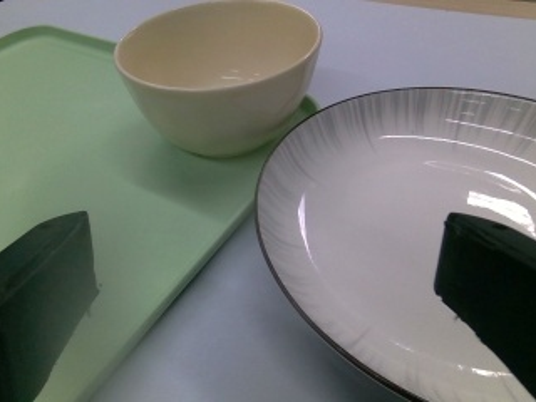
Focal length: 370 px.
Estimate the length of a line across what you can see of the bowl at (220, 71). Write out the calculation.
True size ~ 10.1 cm
Edge pixels: (123, 78), (310, 78)
Size in pixels = 310 - 123 = 187 px
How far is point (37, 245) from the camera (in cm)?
7.1
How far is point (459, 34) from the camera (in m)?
0.323
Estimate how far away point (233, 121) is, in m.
0.192
